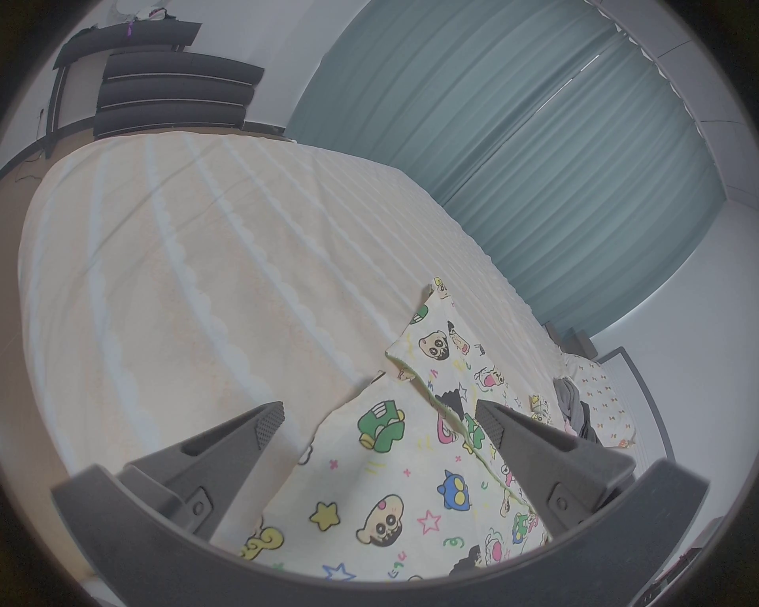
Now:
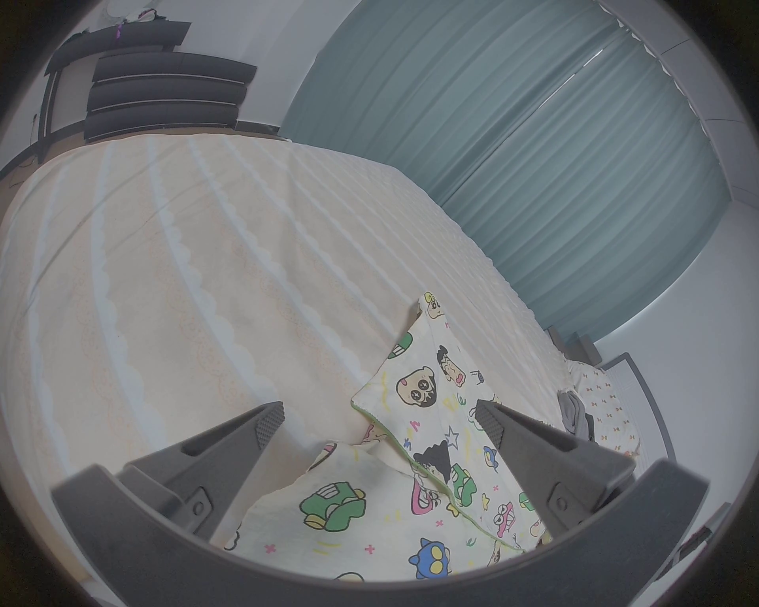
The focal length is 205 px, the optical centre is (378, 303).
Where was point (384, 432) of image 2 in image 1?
[412, 375]
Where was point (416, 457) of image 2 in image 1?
[437, 397]
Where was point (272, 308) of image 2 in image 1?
[323, 281]
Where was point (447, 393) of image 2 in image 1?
[456, 357]
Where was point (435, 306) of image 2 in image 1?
[443, 289]
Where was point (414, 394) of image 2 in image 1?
[432, 350]
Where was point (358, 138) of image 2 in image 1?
[362, 140]
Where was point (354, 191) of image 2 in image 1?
[368, 191]
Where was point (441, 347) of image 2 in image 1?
[449, 322]
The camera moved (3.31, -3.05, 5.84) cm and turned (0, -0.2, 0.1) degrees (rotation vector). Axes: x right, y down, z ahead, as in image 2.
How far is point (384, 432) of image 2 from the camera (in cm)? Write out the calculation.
In image 1: (412, 375)
Lens distortion: too large to triangulate
Estimated depth ≈ 15.4 cm
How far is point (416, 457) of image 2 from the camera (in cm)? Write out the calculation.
In image 1: (437, 397)
Lens distortion: too large to triangulate
Estimated depth ≈ 15.3 cm
